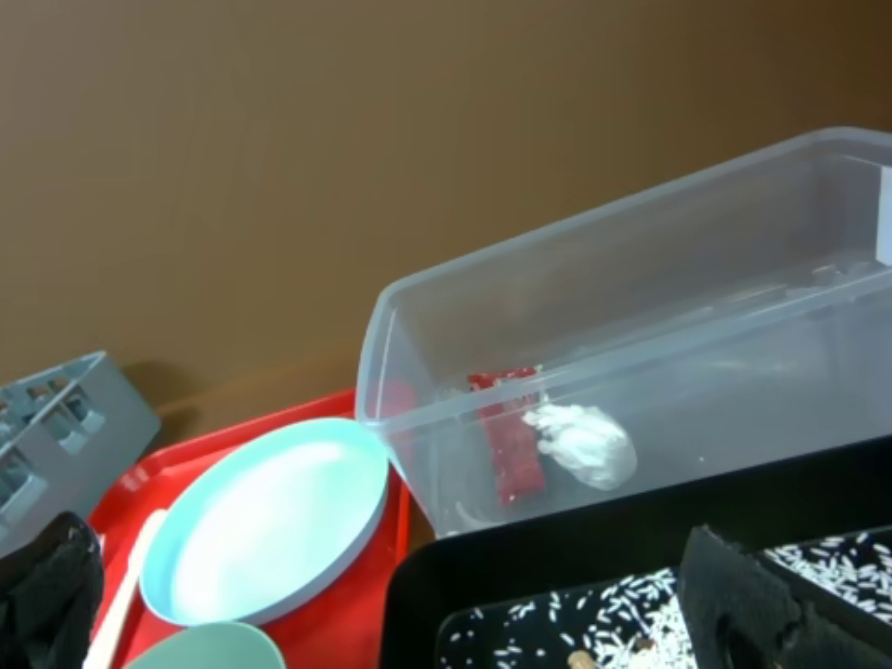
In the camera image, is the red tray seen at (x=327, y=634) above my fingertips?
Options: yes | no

no

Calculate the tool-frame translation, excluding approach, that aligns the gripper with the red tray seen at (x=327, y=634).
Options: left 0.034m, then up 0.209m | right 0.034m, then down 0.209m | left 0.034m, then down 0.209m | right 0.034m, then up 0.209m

left 0.034m, then down 0.209m

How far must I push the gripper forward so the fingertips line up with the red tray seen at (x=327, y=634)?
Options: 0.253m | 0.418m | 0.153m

0.153m

